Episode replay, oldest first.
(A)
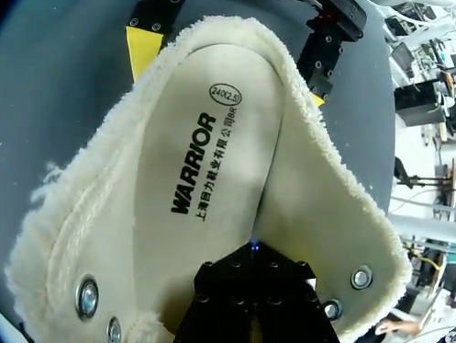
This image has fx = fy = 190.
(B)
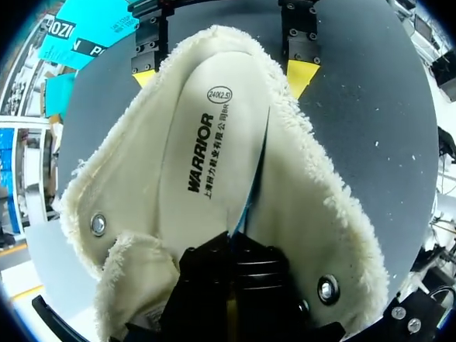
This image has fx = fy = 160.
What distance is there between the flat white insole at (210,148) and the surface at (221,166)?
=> 1.2 centimeters.
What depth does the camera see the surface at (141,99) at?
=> 6.9 centimeters.
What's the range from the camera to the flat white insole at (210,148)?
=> 9.5 centimeters.
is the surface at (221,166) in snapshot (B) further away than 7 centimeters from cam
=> Yes.
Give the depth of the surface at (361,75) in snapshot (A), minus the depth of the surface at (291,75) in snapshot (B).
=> 8.8 centimeters.
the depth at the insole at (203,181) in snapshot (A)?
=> 9.0 centimeters.
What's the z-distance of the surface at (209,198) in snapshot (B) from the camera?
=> 9.5 centimeters.
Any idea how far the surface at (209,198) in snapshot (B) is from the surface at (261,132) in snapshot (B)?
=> 4.9 centimeters.
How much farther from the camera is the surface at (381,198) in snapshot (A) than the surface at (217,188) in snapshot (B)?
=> 7.5 centimeters.
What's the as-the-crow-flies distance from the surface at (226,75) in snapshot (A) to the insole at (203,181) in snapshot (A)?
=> 5.5 centimeters.
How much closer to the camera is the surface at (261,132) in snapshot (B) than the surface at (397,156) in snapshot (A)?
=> 125.9 centimeters.
